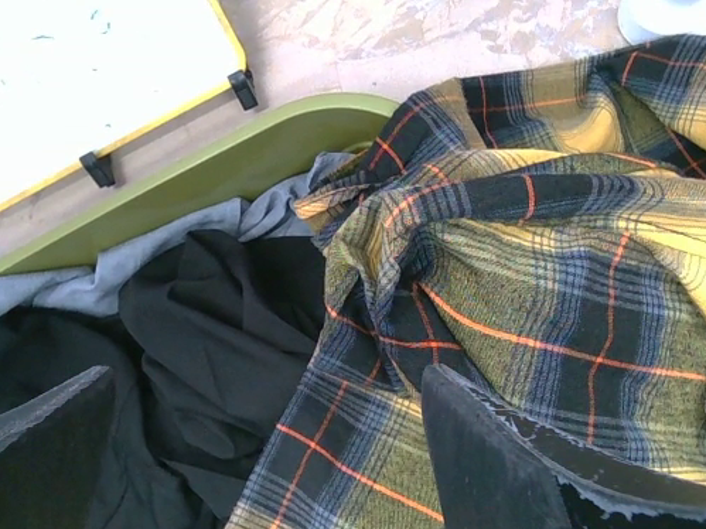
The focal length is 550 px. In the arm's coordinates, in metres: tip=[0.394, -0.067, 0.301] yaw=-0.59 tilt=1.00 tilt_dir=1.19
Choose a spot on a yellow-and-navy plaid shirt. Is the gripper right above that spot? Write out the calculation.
Yellow-and-navy plaid shirt: at (519, 266)
Spot straight below the gripper: (343, 370)
Error right in the picture ≈ 0.070 m
Error up in the picture ≈ 0.037 m
Picture right, in the arm's axes = (cos(yaw), sin(yaw)) = (cos(-0.59), sin(-0.59)) = (0.831, -0.556)
Picture up, in the arm's axes = (-sin(yaw), cos(yaw)) = (0.556, 0.831)
Move = error right × picture right + error up × picture up = 0.070 × (0.831, -0.556) + 0.037 × (0.556, 0.831) = (0.079, -0.008) m
Target = tip + move = (0.394, -0.067) + (0.079, -0.008) = (0.473, -0.075) m
Distance to move = √(0.079² + (-0.008)²) = 0.079 m
Lined up (within 0.02 m)? 0.079 ≥ 0.02, so no
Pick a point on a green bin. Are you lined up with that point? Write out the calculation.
Green bin: at (265, 153)
Spot straight below the gripper: (343, 370)
Error right in the picture ≈ -0.049 m
Error up in the picture ≈ 0.115 m
Picture right, in the arm's axes = (cos(yaw), sin(yaw)) = (cos(-0.59), sin(-0.59)) = (0.831, -0.556)
Picture up, in the arm's axes = (-sin(yaw), cos(yaw)) = (0.556, 0.831)
Move = error right × picture right + error up × picture up = -0.049 × (0.831, -0.556) + 0.115 × (0.556, 0.831) = (0.023, 0.123) m
Target = tip + move = (0.394, -0.067) + (0.023, 0.123) = (0.417, 0.056) m
Distance to move = √(0.023² + 0.123²) = 0.125 m
Lined up (within 0.02 m)? 0.125 ≥ 0.02, so no
